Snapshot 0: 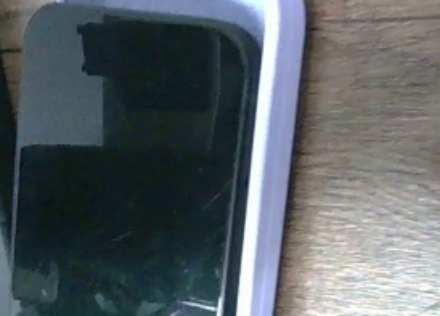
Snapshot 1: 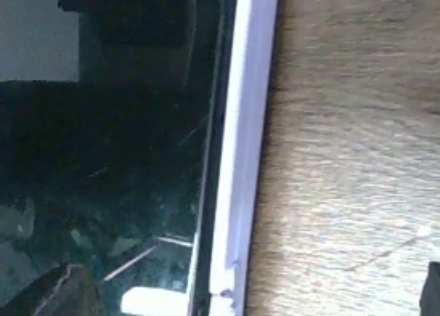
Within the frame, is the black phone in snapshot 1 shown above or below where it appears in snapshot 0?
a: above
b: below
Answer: a
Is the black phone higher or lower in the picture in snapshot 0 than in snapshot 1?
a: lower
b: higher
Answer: a
